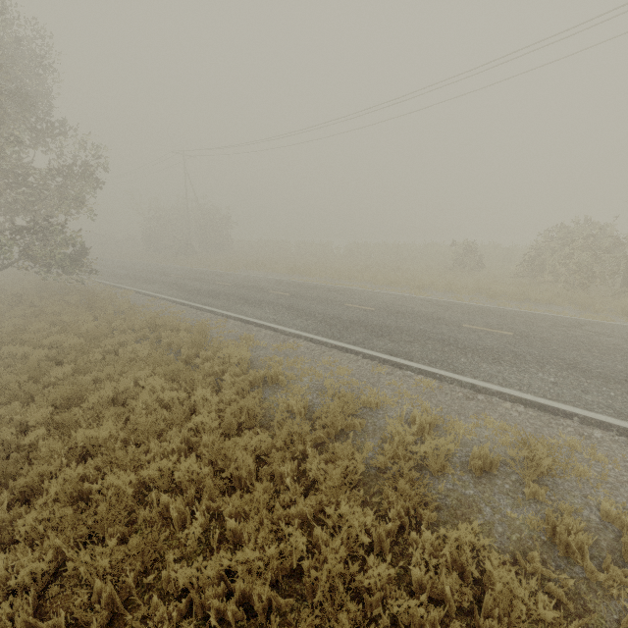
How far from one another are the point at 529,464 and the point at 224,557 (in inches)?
175

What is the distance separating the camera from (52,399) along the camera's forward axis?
7.04 m

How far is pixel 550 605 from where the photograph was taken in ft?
10.5

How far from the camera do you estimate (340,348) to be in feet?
32.1

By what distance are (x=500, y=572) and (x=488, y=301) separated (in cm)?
1358

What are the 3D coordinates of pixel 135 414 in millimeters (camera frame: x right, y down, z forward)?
(-3711, 2096, 6543)

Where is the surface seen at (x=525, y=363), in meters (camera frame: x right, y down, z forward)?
(5.43, 1.27, 8.06)

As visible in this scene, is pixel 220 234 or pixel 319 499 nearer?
pixel 319 499

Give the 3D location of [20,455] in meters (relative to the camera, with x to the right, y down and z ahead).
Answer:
(-5.48, 2.64, 5.85)

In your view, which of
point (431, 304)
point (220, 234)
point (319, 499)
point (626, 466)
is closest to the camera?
point (319, 499)

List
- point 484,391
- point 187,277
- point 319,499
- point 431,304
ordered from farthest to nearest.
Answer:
point 187,277 > point 431,304 > point 484,391 > point 319,499

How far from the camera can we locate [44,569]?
370 centimetres

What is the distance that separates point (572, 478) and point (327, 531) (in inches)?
154

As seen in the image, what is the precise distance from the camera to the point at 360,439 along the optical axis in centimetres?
591

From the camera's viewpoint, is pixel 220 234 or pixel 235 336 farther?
pixel 220 234

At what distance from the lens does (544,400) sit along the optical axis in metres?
6.60

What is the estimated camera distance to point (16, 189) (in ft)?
45.2

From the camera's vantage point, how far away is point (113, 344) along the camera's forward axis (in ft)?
35.4

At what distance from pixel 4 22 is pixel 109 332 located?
1181cm

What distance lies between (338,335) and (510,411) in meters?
5.41

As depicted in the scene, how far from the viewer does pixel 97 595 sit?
351 centimetres

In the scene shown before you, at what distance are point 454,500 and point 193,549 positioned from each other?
3694 mm

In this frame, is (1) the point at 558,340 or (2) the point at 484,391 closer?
(2) the point at 484,391
